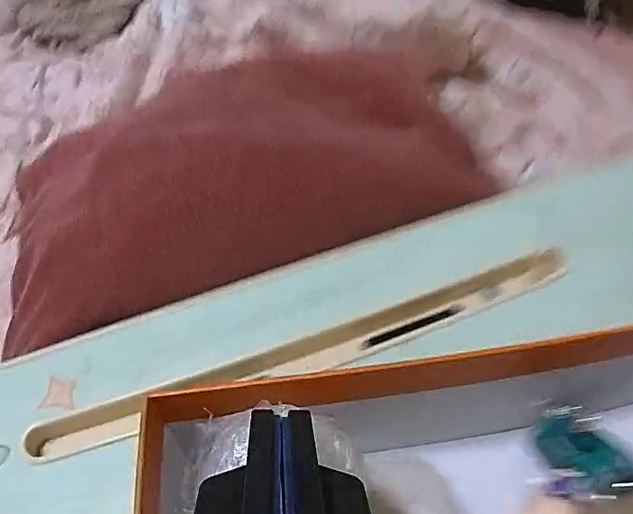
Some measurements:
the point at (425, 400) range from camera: 182 mm
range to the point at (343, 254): 283 mm
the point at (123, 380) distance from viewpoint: 240 mm
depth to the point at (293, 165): 298 mm
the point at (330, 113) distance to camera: 339 mm
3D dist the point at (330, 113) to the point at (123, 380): 201 mm
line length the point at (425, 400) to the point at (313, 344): 81 mm
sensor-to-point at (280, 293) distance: 268 mm
